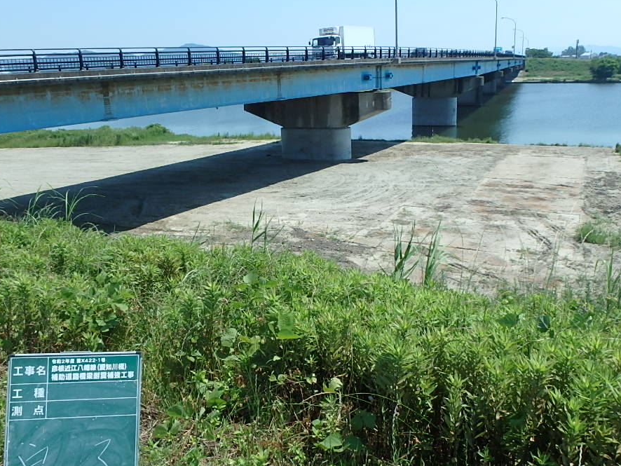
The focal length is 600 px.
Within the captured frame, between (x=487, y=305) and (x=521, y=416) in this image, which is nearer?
(x=521, y=416)

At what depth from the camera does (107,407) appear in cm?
346

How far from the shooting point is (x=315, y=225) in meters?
16.7

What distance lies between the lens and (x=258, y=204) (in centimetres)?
1934

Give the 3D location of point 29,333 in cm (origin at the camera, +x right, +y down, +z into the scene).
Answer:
(-245, 88, 524)

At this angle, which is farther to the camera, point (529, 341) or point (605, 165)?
point (605, 165)

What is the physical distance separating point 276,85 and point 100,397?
2196cm

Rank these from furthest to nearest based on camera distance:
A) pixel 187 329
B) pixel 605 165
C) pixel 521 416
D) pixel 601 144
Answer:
pixel 601 144 → pixel 605 165 → pixel 187 329 → pixel 521 416

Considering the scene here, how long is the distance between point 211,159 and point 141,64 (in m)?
11.0

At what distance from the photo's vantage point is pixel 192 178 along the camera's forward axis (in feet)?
80.7

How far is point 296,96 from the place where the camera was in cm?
2541

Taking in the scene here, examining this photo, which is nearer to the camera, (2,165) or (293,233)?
(293,233)

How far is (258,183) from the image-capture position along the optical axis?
77.6 feet

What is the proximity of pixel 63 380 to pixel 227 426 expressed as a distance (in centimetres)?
132

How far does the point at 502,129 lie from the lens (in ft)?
179

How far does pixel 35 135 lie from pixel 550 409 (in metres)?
46.8

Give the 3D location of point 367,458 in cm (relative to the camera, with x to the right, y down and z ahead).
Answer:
(37, 144, 384)

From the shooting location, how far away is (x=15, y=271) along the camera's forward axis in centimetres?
605

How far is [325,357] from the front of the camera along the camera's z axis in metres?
4.51

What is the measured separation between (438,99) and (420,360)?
2194 inches

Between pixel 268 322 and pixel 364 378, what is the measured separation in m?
0.89

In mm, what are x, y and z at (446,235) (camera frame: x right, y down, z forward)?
(3532, 49, 15413)

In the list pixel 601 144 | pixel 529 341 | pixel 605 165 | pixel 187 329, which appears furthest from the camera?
pixel 601 144
